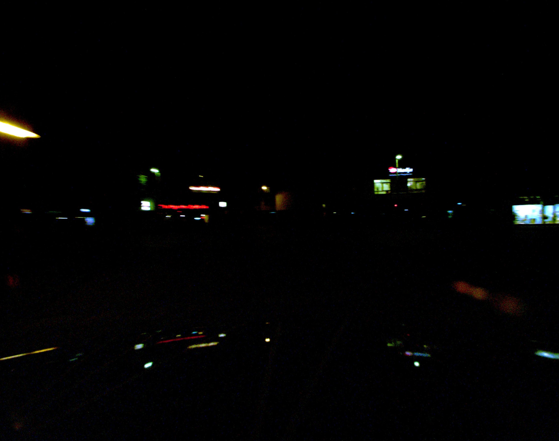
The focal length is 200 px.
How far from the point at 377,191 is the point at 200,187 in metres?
26.9

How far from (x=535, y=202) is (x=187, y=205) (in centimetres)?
5016

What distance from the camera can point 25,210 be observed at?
3288cm

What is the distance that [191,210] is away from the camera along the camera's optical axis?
3211 centimetres

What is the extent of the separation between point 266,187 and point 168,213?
1904 cm

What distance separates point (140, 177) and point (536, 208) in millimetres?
47256

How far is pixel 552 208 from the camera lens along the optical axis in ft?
74.6

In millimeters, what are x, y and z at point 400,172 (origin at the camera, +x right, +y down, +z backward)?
(15107, -6339, -24695)

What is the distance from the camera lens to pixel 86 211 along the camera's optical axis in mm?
30690

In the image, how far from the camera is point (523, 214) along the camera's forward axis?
2376 cm

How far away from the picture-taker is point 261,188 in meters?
49.5

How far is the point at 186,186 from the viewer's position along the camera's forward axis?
3187 cm

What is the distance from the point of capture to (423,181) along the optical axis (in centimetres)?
2454

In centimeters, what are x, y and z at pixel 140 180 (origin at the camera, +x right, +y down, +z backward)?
(-1715, -512, -2403)

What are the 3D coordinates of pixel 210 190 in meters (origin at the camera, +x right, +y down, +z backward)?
(-12.03, -5.52, -33.87)

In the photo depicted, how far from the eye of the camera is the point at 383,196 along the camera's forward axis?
25025 mm
